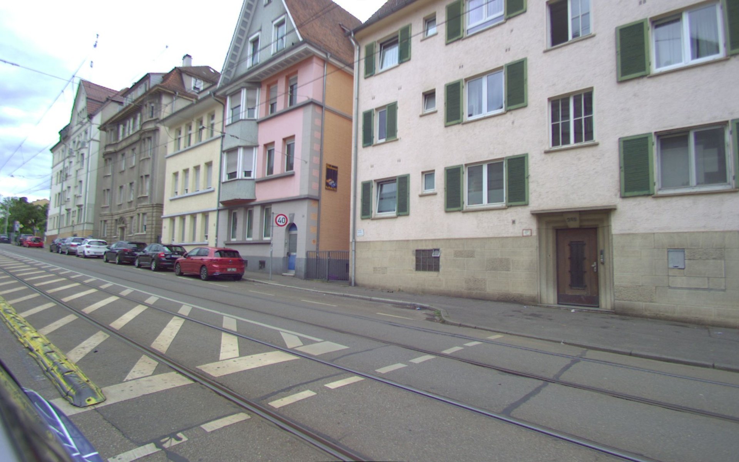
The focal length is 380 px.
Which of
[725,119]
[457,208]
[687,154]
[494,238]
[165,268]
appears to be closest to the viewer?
[725,119]

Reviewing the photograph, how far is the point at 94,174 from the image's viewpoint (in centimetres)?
4589

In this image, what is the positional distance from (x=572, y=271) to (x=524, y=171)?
10.0 ft

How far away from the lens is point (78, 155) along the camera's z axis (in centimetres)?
4969

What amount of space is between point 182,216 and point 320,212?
13833 millimetres

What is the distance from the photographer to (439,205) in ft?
43.7

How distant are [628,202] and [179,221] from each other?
26.7m

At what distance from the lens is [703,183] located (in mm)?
8822

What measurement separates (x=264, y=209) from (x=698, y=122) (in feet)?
57.3

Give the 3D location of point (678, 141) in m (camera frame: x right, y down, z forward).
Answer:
(7.60, -2.07, 9.27)

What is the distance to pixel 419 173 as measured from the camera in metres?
14.0

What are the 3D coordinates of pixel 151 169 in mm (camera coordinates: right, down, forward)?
(-18086, -4976, 32729)

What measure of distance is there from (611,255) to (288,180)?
46.3 ft

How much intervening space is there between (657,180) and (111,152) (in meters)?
46.7

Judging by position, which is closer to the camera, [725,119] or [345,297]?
[725,119]

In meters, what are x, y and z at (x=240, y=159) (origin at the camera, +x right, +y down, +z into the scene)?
(-6.91, -3.84, 21.50)

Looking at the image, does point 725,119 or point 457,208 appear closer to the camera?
point 725,119

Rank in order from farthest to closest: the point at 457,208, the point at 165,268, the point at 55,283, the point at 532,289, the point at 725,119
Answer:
the point at 165,268 > the point at 55,283 > the point at 457,208 > the point at 532,289 > the point at 725,119

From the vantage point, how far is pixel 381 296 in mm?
14208

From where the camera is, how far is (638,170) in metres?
9.53

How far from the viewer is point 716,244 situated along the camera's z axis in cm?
850

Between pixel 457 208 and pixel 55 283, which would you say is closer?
pixel 457 208

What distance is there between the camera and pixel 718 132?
29.0 ft
